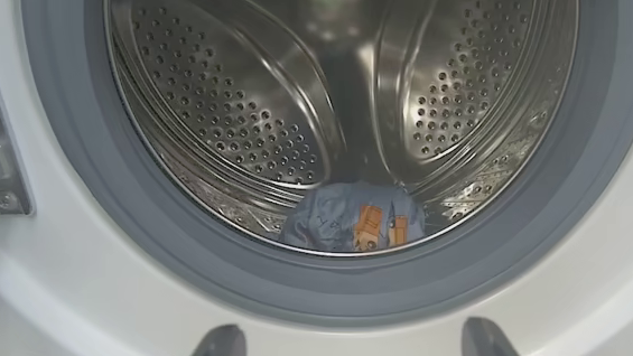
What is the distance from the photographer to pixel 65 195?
0.968ft

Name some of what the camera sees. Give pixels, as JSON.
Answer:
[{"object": "steel drum", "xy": [213, 94]}]

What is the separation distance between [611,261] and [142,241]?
0.280m

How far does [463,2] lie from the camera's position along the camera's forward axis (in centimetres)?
54.5

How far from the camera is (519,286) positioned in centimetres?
33.3

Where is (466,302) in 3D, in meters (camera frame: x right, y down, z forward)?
(0.096, 0.080, 0.339)

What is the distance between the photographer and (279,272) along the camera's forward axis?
1.108 feet

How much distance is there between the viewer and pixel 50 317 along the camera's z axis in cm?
31.4

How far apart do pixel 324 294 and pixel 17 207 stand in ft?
0.565

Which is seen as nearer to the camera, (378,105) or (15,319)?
(15,319)

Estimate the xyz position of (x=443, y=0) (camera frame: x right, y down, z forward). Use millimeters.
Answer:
(124, -172, 545)

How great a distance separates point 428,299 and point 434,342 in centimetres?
3.6

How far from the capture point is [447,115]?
591 millimetres

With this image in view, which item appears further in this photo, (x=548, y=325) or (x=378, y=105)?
(x=378, y=105)

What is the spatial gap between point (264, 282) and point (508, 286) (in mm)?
152

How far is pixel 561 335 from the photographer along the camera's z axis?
13.45 inches

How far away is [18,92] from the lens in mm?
271
